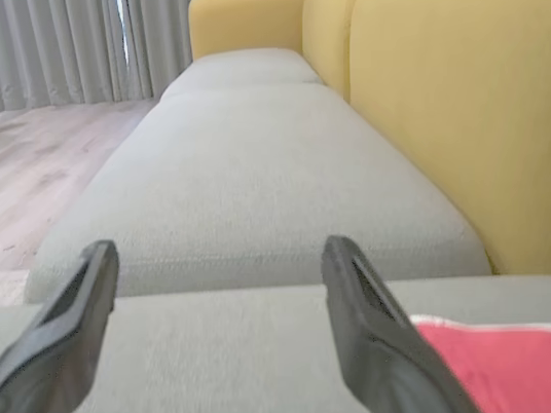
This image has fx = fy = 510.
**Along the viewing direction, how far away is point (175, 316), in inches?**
15.3 in

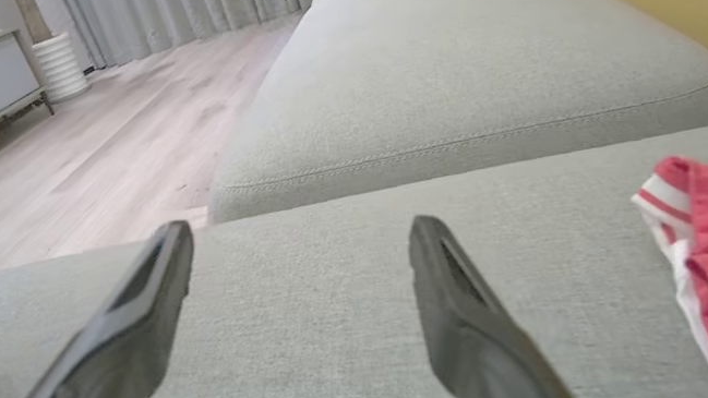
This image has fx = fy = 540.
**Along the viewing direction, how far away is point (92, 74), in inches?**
142.9 in

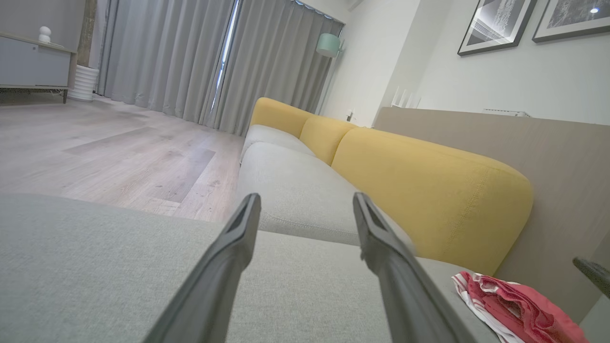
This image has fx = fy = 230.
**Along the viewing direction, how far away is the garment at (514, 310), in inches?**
13.6 in

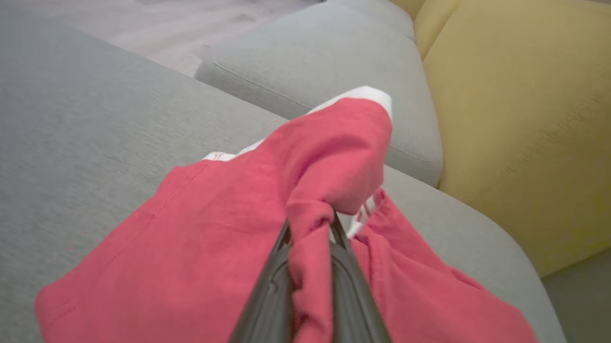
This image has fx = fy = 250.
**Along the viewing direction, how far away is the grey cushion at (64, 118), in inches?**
8.8 in

